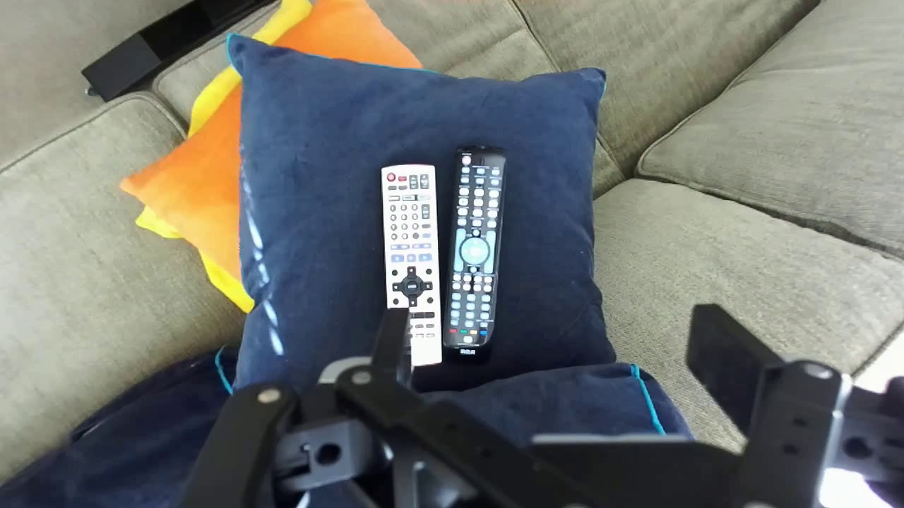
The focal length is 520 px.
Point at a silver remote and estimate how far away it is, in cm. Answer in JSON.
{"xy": [411, 233], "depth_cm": 48.3}
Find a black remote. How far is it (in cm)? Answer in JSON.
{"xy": [474, 282], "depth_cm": 48.1}
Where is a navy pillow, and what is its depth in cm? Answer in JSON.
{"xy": [318, 177], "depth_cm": 49.8}
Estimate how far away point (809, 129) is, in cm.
72.6
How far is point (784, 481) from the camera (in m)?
0.075
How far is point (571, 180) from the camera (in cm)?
53.8
